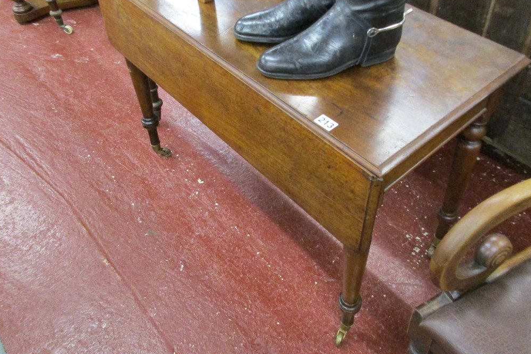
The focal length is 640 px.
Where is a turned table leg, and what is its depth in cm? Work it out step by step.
Position in the image: (459, 177)
Endpoints: (430, 255), (484, 113)
Size in pixels = √((484 - 430)² + (255 - 113)²) = 152 px
Physical size ≈ 36.5 cm
Depth = focal length × physical size / size in pixels = 640 × 36.5 / 152 = 153.7 cm
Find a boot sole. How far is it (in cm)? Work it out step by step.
Position in the image: (333, 72)
Endpoints: (263, 75), (393, 55)
Size in pixels = √((393 - 263)² + (75 - 55)²) = 132 px
Physical size ≈ 28.2 cm
Depth = focal length × physical size / size in pixels = 640 × 28.2 / 132 = 136.7 cm
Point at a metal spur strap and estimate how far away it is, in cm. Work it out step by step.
Position in the image: (388, 28)
Endpoints: (367, 36), (412, 10)
Size in pixels = √((412 - 367)² + (36 - 10)²) = 52 px
Physical size ≈ 10.5 cm
Depth = focal length × physical size / size in pixels = 640 × 10.5 / 52 = 129.2 cm
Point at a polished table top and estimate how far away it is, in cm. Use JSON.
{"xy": [348, 95], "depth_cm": 130.0}
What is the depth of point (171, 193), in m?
1.967
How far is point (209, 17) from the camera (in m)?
1.514
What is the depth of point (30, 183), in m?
2.005
